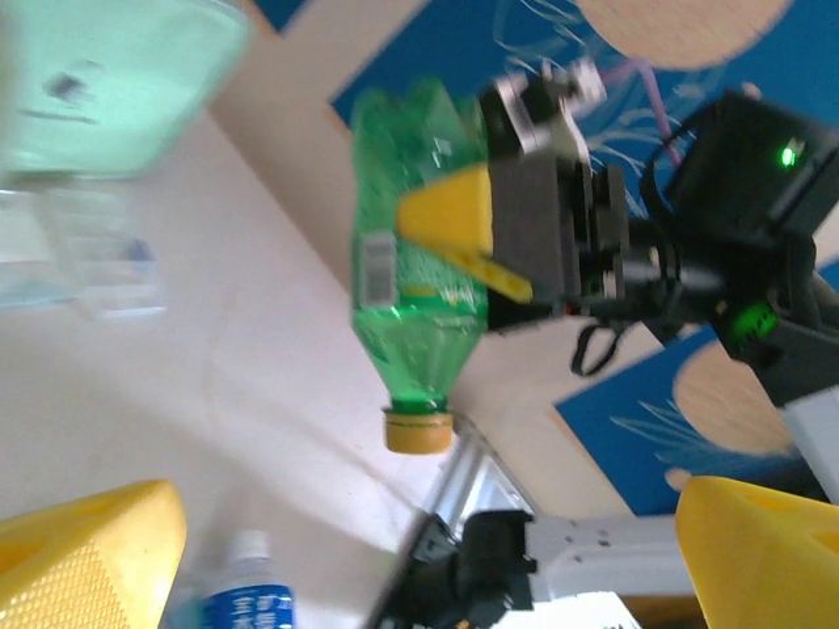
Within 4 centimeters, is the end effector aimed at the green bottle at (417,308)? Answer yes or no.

yes

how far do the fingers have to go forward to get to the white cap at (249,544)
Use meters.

0.200 meters

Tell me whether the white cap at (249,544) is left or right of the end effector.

left

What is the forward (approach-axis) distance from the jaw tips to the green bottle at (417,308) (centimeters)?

12.5 centimeters

